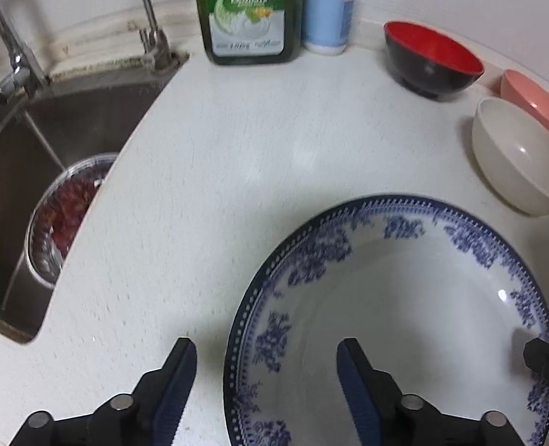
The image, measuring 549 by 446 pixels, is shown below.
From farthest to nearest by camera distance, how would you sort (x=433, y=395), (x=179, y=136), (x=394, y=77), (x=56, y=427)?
(x=394, y=77) > (x=179, y=136) > (x=433, y=395) > (x=56, y=427)

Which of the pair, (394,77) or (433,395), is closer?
(433,395)

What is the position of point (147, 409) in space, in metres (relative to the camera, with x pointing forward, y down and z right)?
(0.065, 0.049, -0.034)

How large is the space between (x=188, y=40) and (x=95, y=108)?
0.555 ft

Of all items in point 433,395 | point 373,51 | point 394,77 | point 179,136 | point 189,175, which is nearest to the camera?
point 433,395

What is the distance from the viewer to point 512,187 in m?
0.187

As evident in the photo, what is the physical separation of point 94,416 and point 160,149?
0.221 m

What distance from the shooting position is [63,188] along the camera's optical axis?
1.346ft

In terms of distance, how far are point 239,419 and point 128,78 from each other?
413 millimetres

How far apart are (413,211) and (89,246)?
22.3cm

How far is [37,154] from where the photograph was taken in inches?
16.69

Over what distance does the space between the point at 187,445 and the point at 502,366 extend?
0.203 metres

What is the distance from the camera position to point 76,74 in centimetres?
37.2

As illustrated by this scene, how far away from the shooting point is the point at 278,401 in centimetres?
12.4

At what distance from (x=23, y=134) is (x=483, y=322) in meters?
0.662

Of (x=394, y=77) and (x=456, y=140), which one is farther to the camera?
(x=394, y=77)

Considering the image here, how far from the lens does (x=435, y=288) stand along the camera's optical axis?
168mm

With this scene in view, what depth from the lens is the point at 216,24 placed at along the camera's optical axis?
0.263 metres

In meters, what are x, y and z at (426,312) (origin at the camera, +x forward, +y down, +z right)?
(0.161, 0.052, 0.093)

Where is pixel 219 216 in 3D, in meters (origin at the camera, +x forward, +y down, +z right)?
(0.202, -0.005, -0.037)

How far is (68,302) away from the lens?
0.549 ft

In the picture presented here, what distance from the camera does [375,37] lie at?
33.8 cm

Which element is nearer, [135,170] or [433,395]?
[433,395]
